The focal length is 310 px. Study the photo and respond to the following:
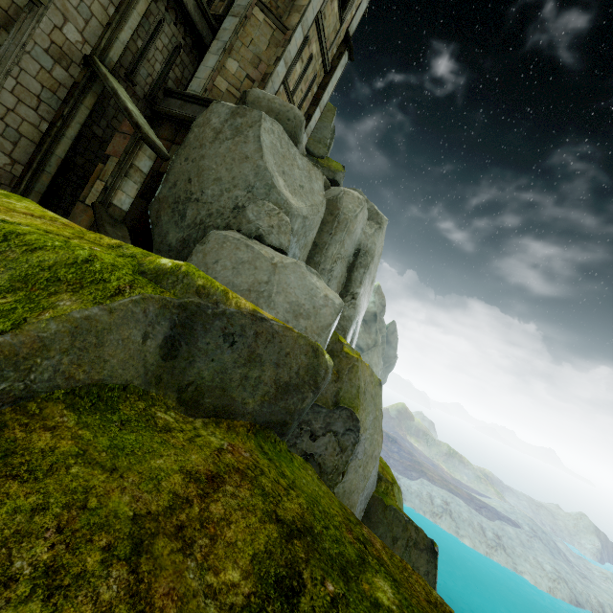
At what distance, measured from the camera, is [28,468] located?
1422 millimetres

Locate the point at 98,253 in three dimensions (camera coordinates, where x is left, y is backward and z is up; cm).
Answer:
(170, -251, 43)

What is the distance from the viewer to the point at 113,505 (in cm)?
150

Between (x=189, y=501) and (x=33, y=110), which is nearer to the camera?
(x=189, y=501)

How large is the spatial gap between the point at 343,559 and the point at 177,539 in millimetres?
1249

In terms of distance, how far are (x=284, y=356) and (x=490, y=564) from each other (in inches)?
2163

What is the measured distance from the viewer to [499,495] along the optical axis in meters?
65.0

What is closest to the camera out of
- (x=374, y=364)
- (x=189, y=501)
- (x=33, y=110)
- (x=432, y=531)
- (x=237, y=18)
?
(x=189, y=501)

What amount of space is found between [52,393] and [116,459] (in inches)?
22.0

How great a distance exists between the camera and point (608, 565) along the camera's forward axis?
214 feet

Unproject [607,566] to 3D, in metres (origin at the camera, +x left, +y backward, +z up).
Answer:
(-63.76, -64.88, -55.04)

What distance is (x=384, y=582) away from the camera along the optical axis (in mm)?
2227

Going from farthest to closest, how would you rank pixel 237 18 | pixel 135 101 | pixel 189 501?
pixel 237 18 → pixel 135 101 → pixel 189 501

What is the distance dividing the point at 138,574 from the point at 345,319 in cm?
1444

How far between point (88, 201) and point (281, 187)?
512 cm

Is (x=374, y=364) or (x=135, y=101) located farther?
(x=374, y=364)

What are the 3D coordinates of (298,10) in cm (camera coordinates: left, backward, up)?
(34, -1270, 1229)

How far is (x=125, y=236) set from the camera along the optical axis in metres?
8.02

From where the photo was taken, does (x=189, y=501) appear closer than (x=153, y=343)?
Yes

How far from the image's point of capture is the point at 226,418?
2883 millimetres

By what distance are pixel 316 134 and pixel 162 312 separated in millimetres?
21443

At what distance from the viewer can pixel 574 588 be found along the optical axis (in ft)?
133

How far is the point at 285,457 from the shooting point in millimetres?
3004
